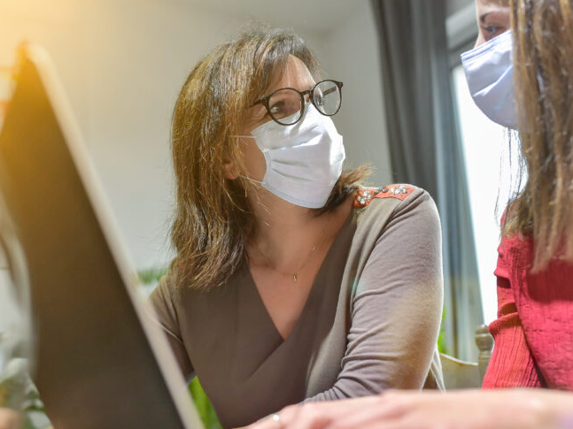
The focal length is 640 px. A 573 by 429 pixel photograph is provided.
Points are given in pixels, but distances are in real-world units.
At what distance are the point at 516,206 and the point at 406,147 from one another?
1.87m

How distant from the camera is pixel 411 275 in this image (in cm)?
100

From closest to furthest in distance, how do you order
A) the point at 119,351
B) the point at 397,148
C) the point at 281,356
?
the point at 119,351, the point at 281,356, the point at 397,148

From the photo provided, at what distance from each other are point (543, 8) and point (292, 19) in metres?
2.29

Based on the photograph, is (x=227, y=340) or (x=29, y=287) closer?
(x=29, y=287)

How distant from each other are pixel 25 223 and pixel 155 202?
250 cm

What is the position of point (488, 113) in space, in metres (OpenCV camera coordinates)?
(0.27, -0.14, 0.86)

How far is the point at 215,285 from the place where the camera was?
1126mm

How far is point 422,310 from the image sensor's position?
39.0 inches

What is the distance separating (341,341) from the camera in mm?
1026

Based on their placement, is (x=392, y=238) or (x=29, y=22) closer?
(x=392, y=238)

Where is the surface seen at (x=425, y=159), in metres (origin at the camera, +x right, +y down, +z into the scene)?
(0.57, -0.22, 2.59)

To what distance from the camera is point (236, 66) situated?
45.5 inches

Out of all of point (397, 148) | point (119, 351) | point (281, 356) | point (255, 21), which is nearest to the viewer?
point (119, 351)

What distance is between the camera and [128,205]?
2887 mm

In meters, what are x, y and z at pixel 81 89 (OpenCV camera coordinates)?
(-0.91, -0.56, 2.87)

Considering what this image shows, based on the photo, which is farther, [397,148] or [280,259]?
[397,148]

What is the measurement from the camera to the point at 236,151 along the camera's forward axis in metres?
1.18

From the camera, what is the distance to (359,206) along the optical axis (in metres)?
1.15

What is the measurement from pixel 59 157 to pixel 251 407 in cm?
78

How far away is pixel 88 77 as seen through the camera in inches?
114

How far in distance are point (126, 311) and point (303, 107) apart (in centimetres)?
87

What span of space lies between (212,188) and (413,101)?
1625mm
